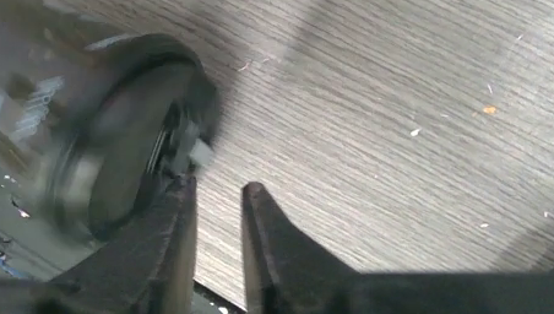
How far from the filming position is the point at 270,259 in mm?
89

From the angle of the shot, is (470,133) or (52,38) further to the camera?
(470,133)

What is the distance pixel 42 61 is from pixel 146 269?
121 mm

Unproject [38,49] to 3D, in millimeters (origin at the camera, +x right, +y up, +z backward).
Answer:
(-83, 37, -176)

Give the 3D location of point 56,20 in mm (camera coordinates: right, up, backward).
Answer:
(-81, 50, -185)

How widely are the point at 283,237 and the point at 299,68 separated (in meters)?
0.14

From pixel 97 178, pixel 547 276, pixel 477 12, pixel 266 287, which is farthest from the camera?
pixel 477 12

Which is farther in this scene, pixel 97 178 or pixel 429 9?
pixel 429 9

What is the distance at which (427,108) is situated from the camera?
0.22 m

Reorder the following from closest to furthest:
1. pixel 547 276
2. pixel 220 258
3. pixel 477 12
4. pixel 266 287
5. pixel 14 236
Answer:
pixel 547 276, pixel 266 287, pixel 477 12, pixel 220 258, pixel 14 236

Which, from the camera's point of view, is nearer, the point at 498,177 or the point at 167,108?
the point at 167,108

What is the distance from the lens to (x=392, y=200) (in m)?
0.24

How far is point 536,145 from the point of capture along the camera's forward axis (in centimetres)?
21.7

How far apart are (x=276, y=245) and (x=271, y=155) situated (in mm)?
151

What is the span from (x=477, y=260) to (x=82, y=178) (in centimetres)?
17.0

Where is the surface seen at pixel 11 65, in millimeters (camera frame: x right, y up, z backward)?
(-93, 32, -177)

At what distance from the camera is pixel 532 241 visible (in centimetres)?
23.1

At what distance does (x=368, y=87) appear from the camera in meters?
0.22

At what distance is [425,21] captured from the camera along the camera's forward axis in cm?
20.9

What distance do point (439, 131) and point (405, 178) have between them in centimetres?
2.5

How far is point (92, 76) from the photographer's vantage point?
169mm

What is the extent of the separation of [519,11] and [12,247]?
0.29m

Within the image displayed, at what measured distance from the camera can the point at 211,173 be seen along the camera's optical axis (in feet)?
0.84
